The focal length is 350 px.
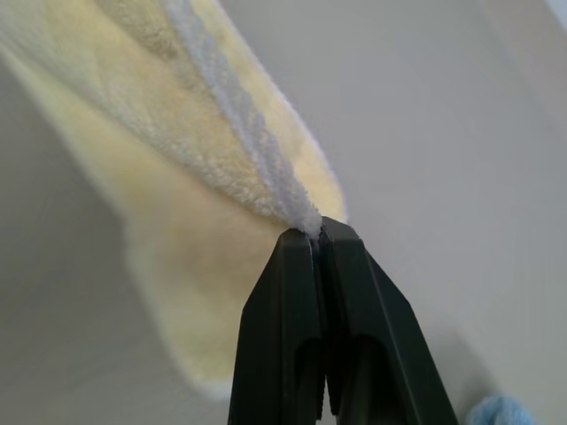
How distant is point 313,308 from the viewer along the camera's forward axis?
0.06m

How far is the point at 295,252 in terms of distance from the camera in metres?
0.07

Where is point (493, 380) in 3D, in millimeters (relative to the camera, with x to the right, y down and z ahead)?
(135, 107, 219)

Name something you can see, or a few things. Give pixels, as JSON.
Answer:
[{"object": "blue cloth", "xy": [500, 413]}]

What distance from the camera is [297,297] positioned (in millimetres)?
65

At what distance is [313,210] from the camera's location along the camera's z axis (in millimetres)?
91

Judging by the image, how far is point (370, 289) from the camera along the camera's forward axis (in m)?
0.07

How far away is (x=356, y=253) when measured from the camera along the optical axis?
2.87 inches

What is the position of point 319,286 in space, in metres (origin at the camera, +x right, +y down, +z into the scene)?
(0.008, 0.016, 0.075)

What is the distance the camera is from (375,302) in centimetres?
6.4

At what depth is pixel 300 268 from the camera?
0.07 metres
